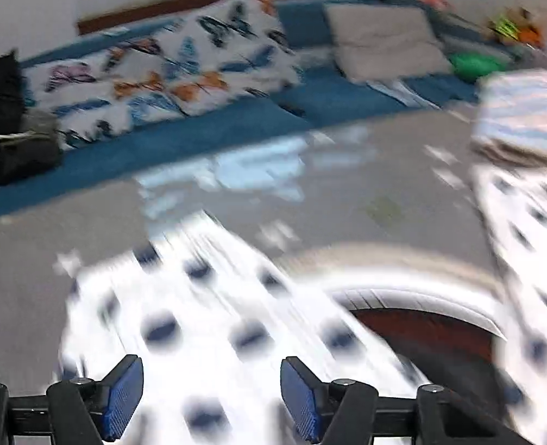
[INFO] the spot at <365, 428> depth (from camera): 3.0 inches
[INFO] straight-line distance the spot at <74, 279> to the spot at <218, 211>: 4.9 inches
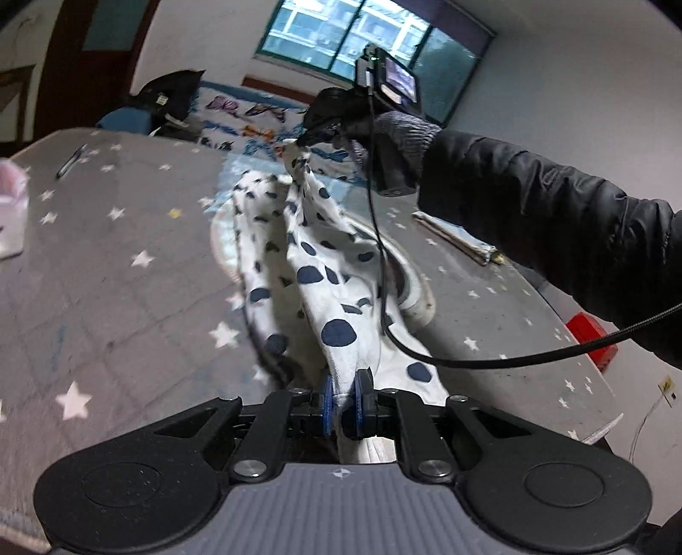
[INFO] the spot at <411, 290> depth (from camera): 16.5 inches
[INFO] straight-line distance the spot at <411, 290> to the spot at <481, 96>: 120.3 inches
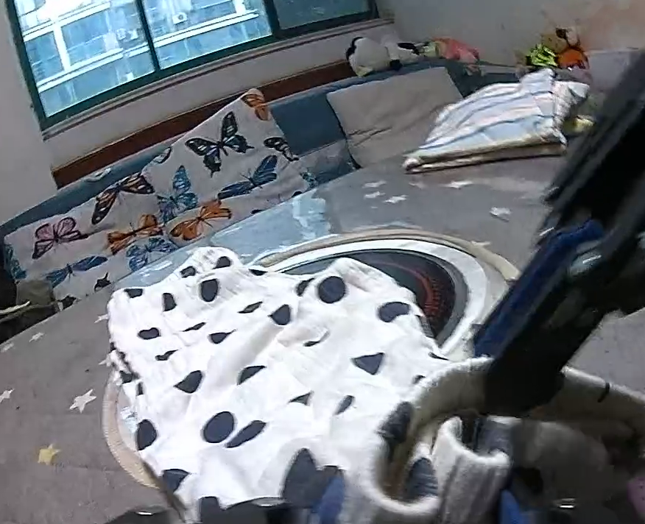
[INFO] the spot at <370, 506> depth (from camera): 4.9 inches
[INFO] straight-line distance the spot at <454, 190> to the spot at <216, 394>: 14.1 inches
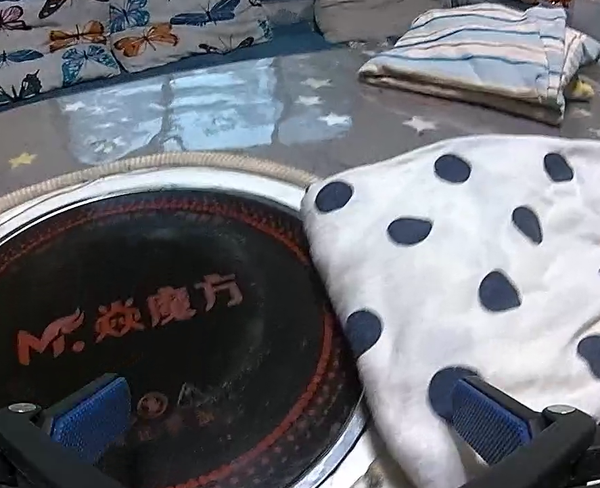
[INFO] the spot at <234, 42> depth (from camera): 67.0 inches
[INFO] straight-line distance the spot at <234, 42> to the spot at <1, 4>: 34.3 inches
